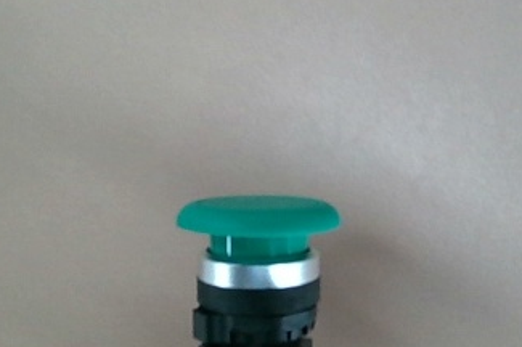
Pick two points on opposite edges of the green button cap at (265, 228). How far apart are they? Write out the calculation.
Real size ≈ 3.4 cm
Endpoints: (183, 228), (334, 228)
Apparent size = 334 - 183 = 151 px
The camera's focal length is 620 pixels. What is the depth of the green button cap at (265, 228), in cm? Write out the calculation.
Distance from the camera = focal length × real size / apparent size = 620 × 3.4 / 151 = 14.0 cm
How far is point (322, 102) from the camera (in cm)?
31.3
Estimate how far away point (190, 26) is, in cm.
31.8
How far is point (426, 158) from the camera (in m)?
0.310
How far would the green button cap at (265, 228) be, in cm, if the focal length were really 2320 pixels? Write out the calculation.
Distance from the camera = focal length × real size / apparent size = 2320 × 3.4 / 151 = 52.2 cm
